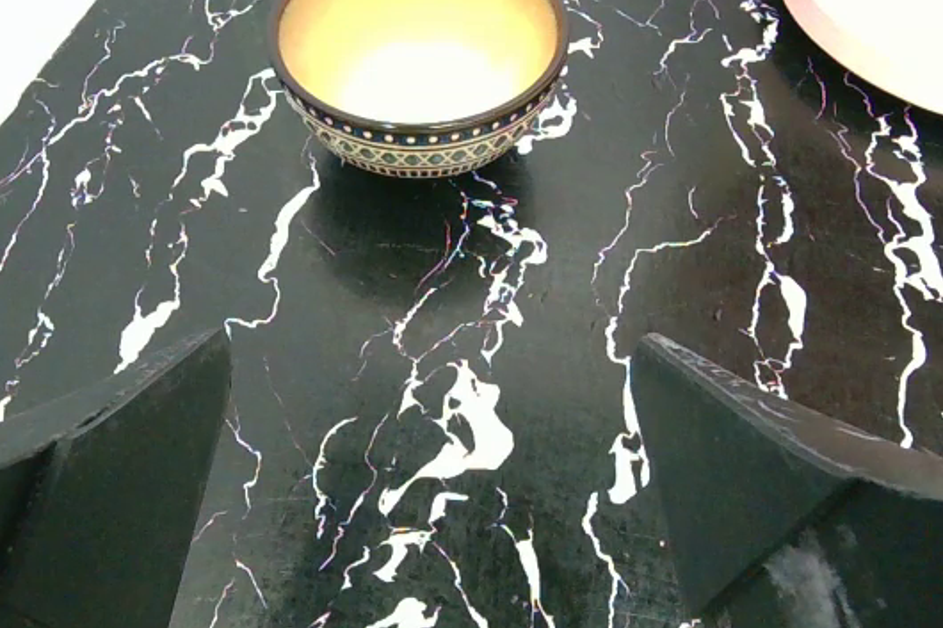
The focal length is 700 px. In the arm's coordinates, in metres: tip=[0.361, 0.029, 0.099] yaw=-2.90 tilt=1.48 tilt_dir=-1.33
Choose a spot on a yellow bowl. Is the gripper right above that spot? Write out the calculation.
Yellow bowl: pixel (420, 52)
Spot straight below the gripper: (431, 485)
Gap right in the picture ~ -0.006 m
Gap up in the picture ~ 0.166 m
Picture right, in the arm's axes = (cos(yaw), sin(yaw)) = (cos(-2.90), sin(-2.90)) = (-0.971, -0.239)
Picture up, in the arm's axes = (-sin(yaw), cos(yaw)) = (0.239, -0.971)
Move = gap right * picture right + gap up * picture up = -0.006 * (-0.971, -0.239) + 0.166 * (0.239, -0.971) = (0.045, -0.160) m
Target = tip + move = (0.361, 0.029) + (0.045, -0.160) = (0.406, -0.131) m
Length of the move = sqrt(0.045**2 + (-0.160)**2) = 0.166 m
Lined up (within 0.02 m)? 0.166 >= 0.02, so no
